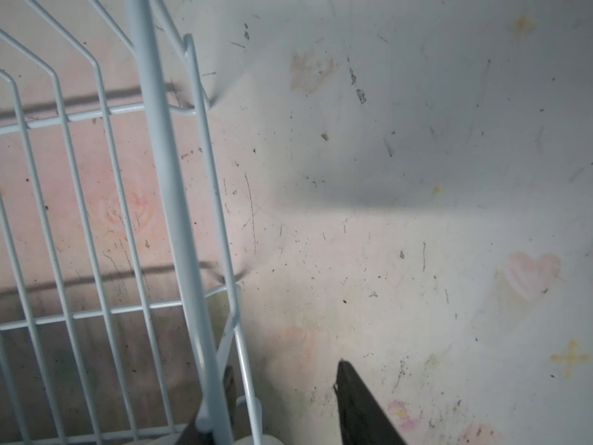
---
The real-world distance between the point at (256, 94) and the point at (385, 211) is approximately 11.1 centimeters.
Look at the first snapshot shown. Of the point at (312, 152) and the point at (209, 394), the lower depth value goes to the point at (209, 394).
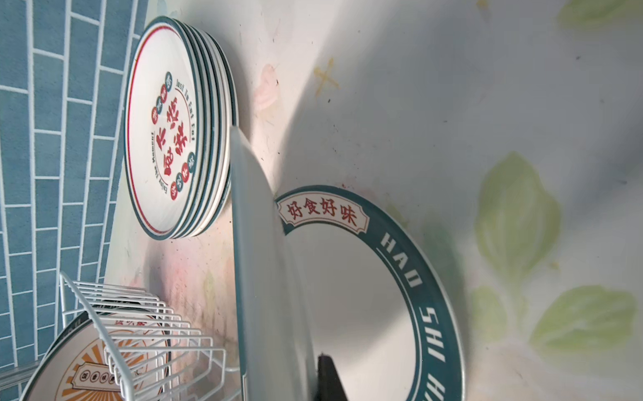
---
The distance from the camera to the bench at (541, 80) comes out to 12.9 centimeters.
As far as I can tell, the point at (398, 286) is 16.1 centimeters from the camera.
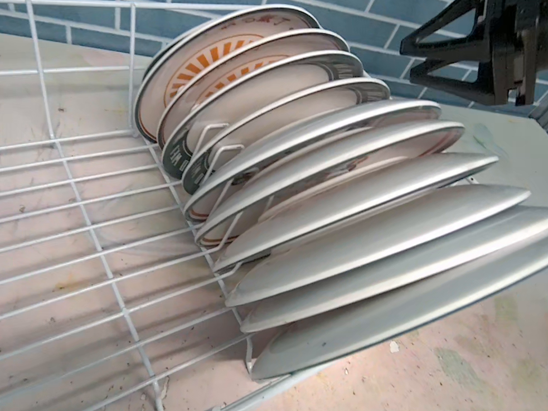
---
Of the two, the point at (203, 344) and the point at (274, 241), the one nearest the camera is the point at (274, 241).
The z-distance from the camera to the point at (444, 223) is 18.4 centimeters.
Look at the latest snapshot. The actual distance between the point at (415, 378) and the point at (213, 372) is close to 18.3 centimeters.
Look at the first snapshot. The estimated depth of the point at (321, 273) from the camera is 17.5 centimeters.
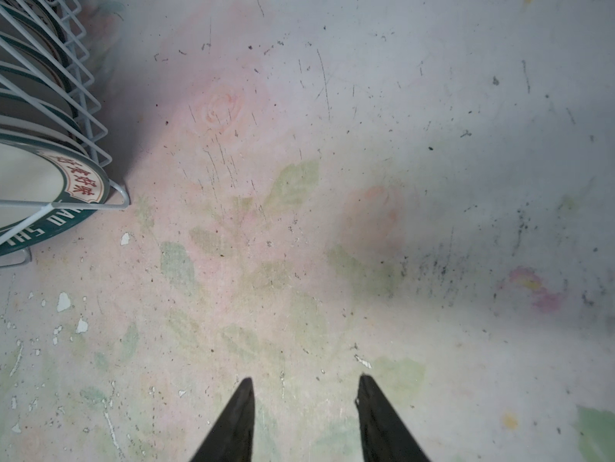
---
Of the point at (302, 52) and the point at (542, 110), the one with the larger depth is the point at (302, 52).
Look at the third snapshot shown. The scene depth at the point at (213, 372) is 27.0 centimeters.
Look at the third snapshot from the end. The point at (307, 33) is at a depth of 21.3 centimeters.
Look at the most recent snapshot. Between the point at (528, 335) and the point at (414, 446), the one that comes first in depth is the point at (414, 446).
